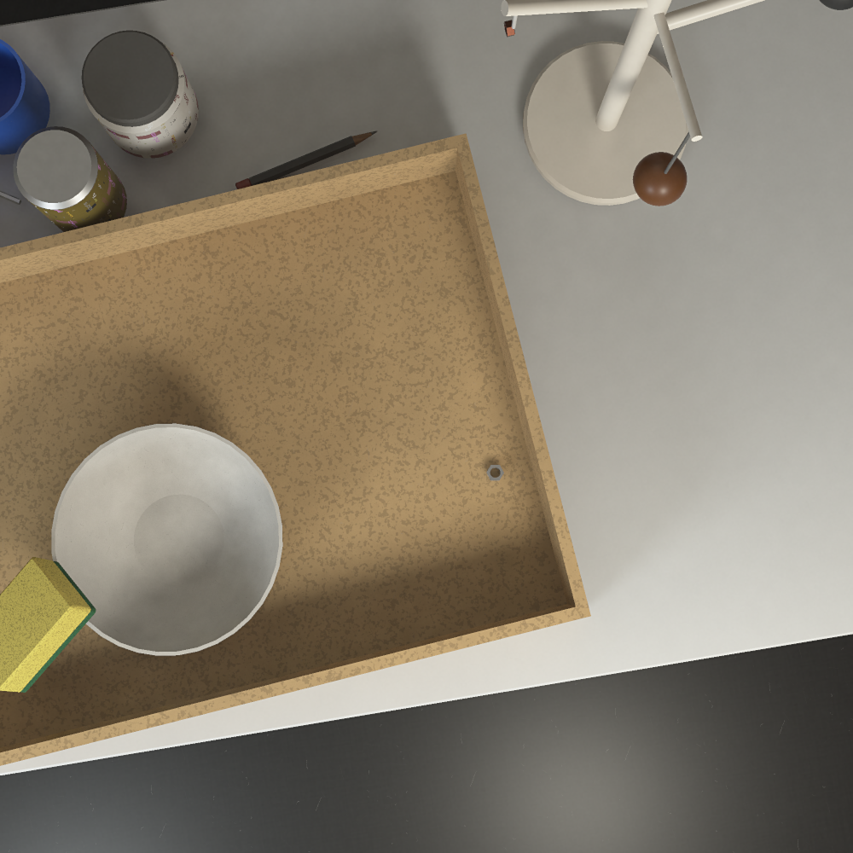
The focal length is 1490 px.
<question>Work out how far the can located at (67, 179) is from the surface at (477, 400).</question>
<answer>around 38 centimetres</answer>
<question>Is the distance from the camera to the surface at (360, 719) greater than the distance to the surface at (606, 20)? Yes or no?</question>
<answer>yes</answer>
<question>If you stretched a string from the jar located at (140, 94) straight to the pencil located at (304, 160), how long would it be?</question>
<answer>around 16 centimetres</answer>
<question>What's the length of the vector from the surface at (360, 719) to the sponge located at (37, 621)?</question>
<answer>around 76 centimetres</answer>
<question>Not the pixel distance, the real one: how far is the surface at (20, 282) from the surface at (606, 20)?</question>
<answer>around 55 centimetres</answer>
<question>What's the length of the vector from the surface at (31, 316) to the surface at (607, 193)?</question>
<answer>around 50 centimetres</answer>
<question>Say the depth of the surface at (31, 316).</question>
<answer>around 126 centimetres</answer>
